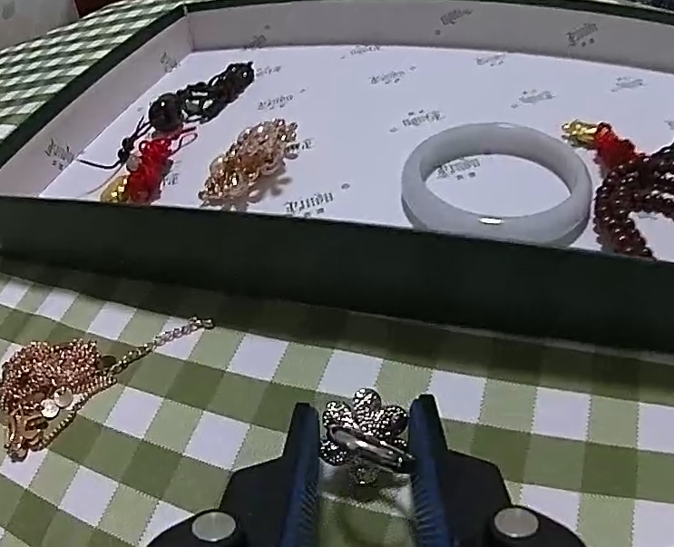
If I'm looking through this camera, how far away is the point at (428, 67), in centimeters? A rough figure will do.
That's 28 cm.

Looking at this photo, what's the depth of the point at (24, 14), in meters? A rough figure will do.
I'd say 2.01 m.

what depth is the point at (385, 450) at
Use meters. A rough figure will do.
Depth: 0.12 m.

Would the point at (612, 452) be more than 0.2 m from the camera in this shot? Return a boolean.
False

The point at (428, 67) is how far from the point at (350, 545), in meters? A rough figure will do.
I'd say 0.24 m.

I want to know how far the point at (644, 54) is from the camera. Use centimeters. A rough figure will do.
26 cm or so.

